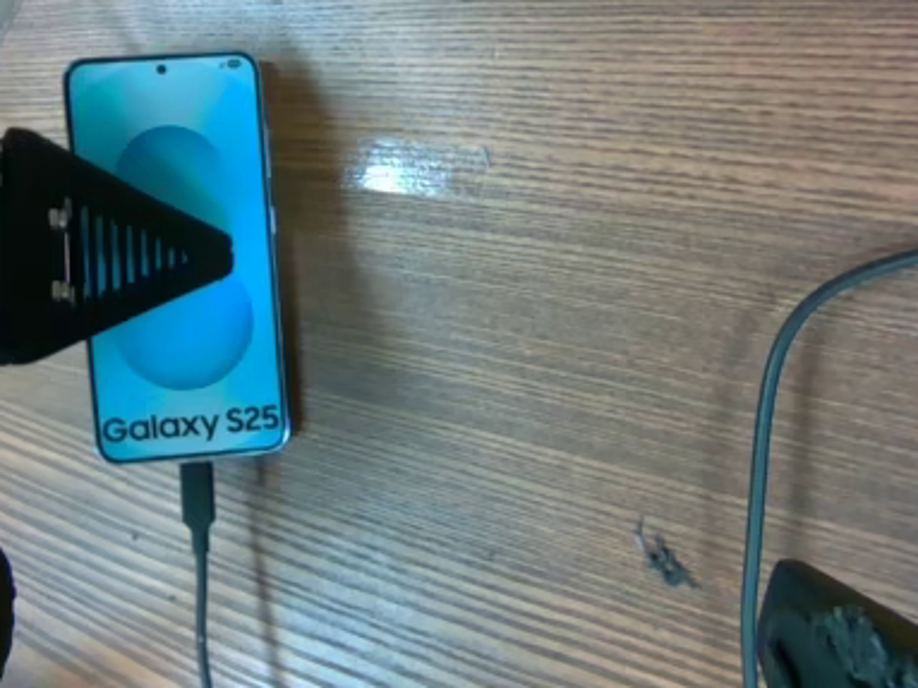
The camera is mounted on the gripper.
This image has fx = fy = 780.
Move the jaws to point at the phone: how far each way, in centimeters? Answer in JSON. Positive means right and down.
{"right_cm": -7.7, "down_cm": -2.3}
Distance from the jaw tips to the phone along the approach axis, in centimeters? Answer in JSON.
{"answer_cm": 19.5}
